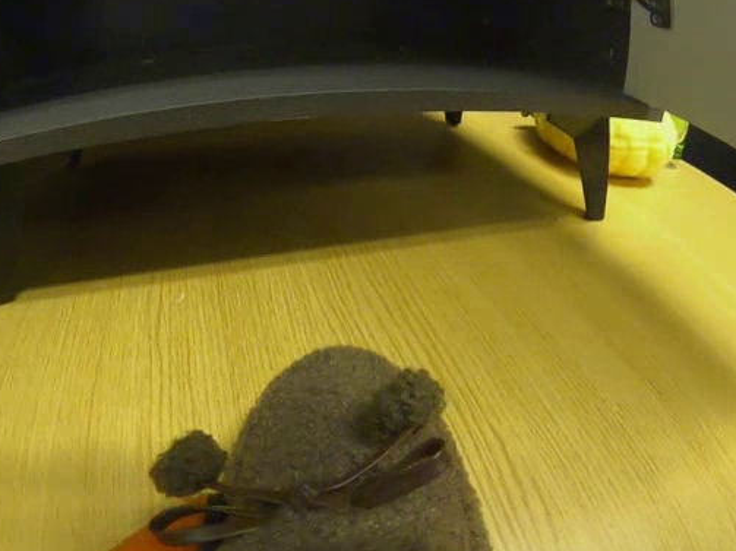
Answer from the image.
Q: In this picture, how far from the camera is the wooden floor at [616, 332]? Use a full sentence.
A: The wooden floor at [616, 332] has a depth from the camera of 26.1 cm.
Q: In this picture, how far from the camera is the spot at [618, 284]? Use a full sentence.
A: The spot at [618, 284] has a depth from the camera of 30.2 cm.
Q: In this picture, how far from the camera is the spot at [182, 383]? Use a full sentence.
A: The spot at [182, 383] has a depth from the camera of 20.6 cm.
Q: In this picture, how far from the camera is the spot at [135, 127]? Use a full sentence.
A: The spot at [135, 127] has a depth from the camera of 19.6 cm.
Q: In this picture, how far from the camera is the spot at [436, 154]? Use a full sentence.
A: The spot at [436, 154] has a depth from the camera of 45.8 cm.
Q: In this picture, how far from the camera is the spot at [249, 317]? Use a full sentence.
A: The spot at [249, 317] has a depth from the camera of 24.8 cm.
